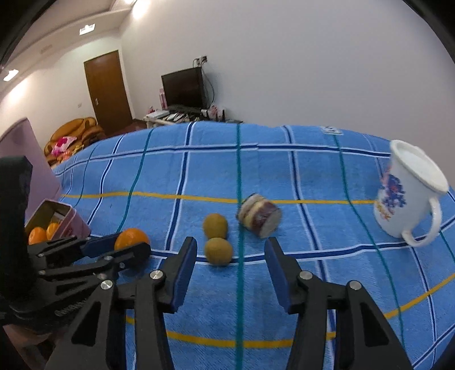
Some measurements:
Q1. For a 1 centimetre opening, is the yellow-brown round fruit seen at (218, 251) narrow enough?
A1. Nope.

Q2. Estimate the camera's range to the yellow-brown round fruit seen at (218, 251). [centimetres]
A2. 14.6 centimetres.

